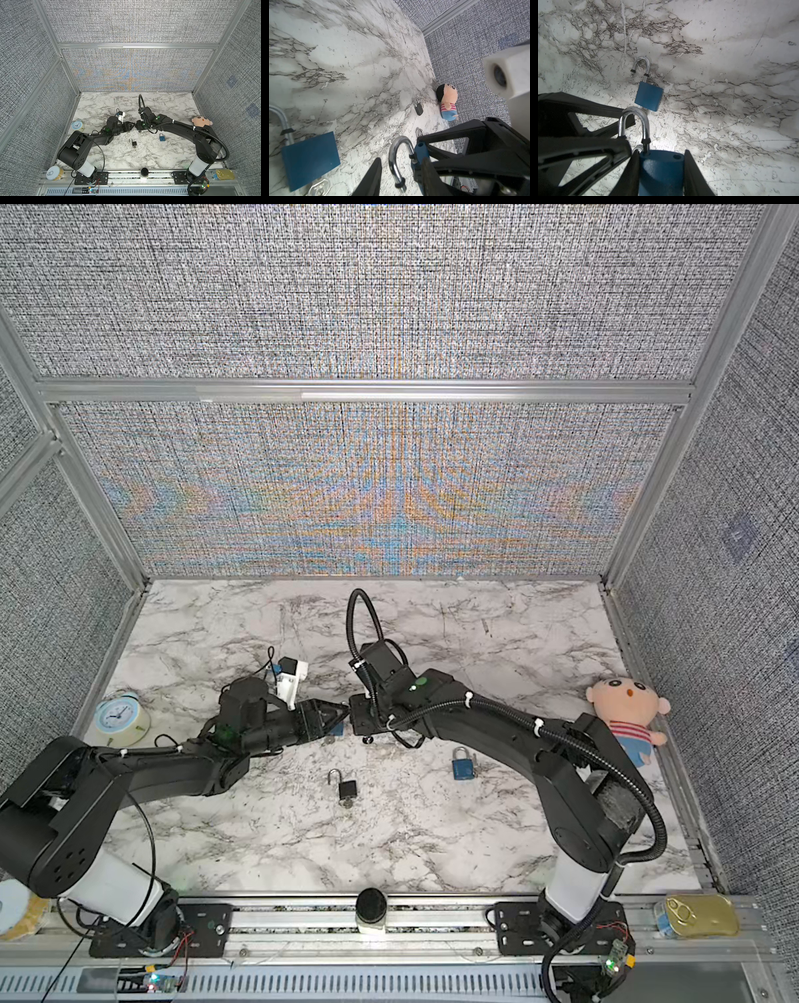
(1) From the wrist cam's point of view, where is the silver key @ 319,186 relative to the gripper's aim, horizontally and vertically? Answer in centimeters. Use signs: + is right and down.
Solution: (-9.1, 4.7)
